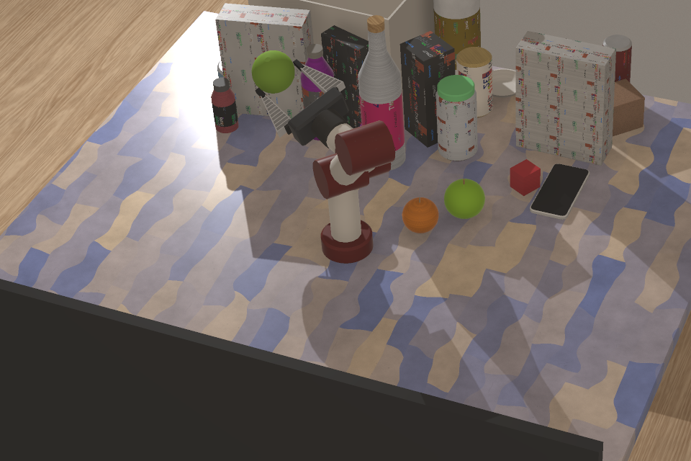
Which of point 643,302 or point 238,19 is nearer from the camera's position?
point 643,302

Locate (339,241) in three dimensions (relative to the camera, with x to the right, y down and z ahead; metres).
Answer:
(-0.010, 0.019, 2.801)

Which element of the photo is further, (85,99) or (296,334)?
(85,99)

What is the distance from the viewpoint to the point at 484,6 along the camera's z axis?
11.816 feet

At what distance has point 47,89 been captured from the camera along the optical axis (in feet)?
15.351

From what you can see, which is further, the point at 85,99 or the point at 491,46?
the point at 85,99

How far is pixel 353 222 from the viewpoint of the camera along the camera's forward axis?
277.7 cm

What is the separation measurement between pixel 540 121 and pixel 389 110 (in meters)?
0.279

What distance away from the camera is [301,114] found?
2.827m

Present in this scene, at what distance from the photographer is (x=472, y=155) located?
3.004 metres

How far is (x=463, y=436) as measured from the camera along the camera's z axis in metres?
2.278

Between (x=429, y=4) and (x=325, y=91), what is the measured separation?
1.247ft

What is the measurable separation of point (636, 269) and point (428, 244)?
35.6 cm

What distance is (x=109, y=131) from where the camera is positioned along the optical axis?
315.4 cm

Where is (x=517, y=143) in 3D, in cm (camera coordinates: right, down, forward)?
(31.7, -16.0, 302.2)

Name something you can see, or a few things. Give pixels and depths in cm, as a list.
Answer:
- bottle (382, 88): 288.3 cm
- phone (559, 191): 290.5 cm

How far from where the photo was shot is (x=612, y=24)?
3.493m

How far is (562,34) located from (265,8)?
31.47 inches
